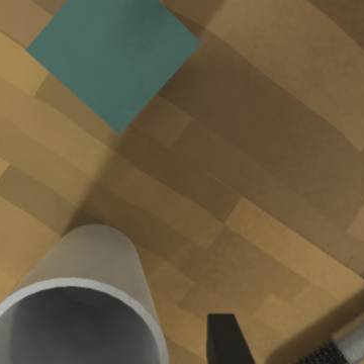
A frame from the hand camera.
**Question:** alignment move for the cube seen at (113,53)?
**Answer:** right 0.2 inches / up 2.7 inches

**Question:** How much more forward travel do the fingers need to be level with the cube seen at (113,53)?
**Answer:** 3.5 inches

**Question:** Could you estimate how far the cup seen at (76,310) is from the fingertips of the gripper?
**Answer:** 5.5 inches

